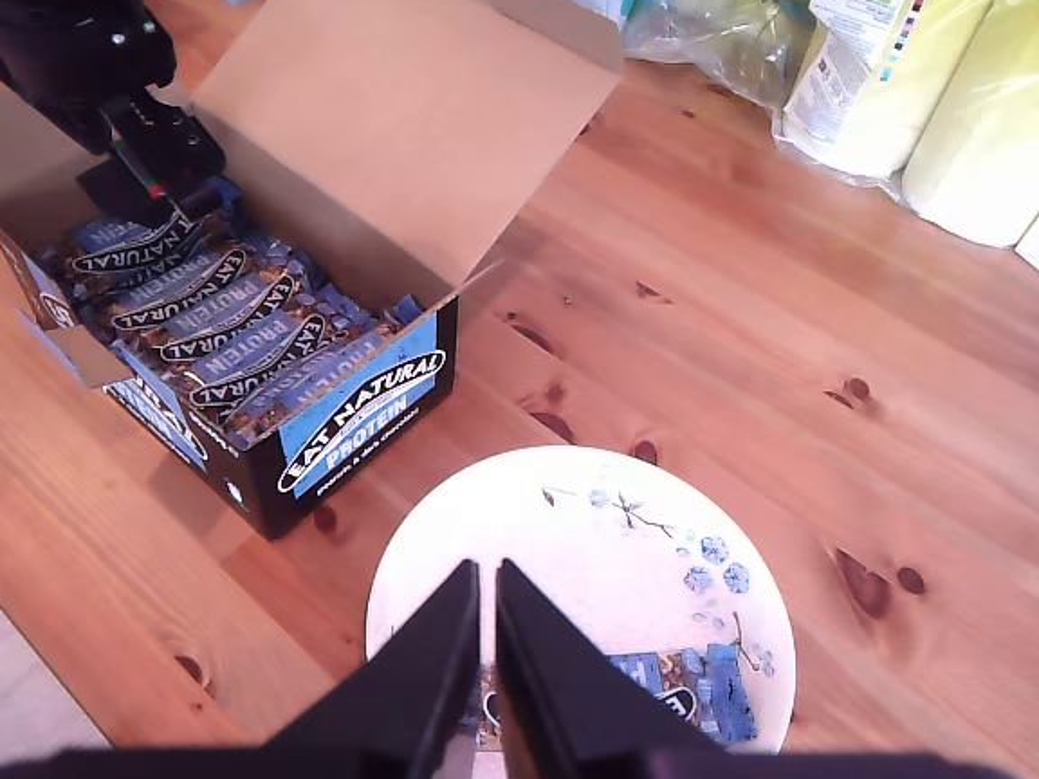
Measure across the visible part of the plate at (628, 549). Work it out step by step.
Physical size: about 18.9 cm
Opposite edges: (397, 531), (791, 631)
Size in pixels = sqrt((791 - 397)^2 + (631 - 531)^2) = 406 px
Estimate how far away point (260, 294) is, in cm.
50.7
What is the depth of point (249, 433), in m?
0.419
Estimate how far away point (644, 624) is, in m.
0.402
